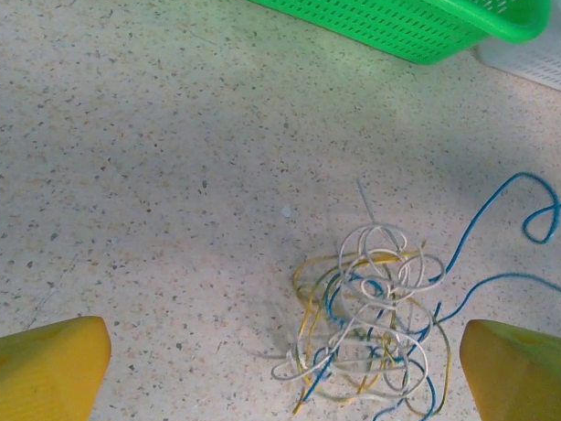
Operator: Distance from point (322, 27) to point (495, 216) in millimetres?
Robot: 253
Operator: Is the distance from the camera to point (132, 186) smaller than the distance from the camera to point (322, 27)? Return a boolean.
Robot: True
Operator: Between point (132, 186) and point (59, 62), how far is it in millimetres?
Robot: 93
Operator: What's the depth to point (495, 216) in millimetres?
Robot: 360
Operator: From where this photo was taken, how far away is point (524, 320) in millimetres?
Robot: 340
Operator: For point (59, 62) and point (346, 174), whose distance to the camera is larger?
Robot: point (346, 174)
